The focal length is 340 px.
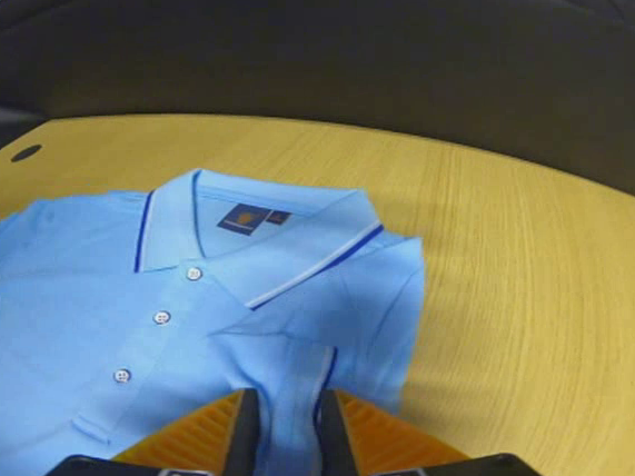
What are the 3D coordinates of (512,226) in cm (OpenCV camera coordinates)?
(17.3, -1.7, 26.0)

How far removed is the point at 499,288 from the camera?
0.213 m

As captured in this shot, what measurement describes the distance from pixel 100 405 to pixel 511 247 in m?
0.316

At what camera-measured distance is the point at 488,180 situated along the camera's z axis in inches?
12.01

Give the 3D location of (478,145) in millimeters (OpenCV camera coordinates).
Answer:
(181, -122, 327)

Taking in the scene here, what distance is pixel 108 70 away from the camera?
33.2cm

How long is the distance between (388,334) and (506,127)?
274 millimetres

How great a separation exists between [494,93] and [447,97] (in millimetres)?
50

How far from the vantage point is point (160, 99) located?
389mm

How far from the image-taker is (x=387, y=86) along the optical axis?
29.7 cm

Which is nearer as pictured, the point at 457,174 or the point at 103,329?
the point at 103,329

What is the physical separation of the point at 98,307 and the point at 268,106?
308 mm

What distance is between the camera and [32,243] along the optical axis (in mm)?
223

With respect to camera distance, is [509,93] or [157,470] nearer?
[157,470]

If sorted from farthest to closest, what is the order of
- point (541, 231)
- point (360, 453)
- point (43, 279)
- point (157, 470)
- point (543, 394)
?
point (541, 231) > point (43, 279) > point (543, 394) > point (360, 453) > point (157, 470)

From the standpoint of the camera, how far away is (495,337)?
0.606ft

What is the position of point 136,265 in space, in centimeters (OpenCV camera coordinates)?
(-12.5, 1.9, 20.9)

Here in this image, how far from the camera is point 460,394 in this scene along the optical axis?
0.516ft

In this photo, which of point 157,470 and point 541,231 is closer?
point 157,470

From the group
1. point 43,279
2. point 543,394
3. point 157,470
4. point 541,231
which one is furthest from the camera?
point 541,231

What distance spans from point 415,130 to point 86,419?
16.05 inches

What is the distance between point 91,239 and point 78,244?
1.4cm

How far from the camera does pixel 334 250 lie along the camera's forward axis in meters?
0.213
